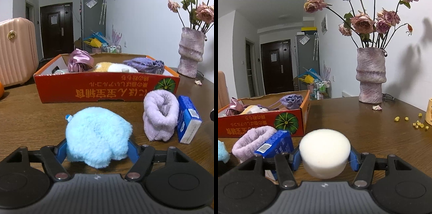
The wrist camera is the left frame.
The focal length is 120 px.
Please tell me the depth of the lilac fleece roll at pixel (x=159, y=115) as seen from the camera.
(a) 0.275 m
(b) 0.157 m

b

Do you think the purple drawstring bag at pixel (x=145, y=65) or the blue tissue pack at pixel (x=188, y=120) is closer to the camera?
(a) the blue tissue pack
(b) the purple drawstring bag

a

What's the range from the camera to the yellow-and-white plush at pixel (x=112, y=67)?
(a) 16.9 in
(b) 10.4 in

b

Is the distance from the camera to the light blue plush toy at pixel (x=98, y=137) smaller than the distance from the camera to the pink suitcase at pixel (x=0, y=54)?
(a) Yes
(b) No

a

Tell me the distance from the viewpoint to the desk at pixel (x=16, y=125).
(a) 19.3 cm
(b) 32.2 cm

a

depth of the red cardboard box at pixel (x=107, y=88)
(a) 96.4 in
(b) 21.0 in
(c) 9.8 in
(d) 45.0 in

c

